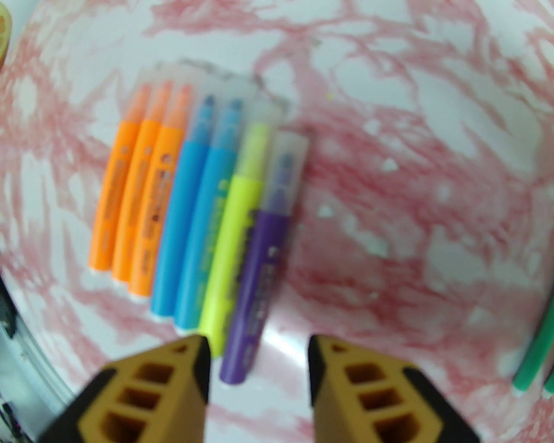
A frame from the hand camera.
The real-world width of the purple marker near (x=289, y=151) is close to 0.5 inches.
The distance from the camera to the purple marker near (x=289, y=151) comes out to 5.0 inches.
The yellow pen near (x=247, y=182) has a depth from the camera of 5.0 inches.
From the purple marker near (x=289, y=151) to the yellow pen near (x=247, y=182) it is 0.9 inches.
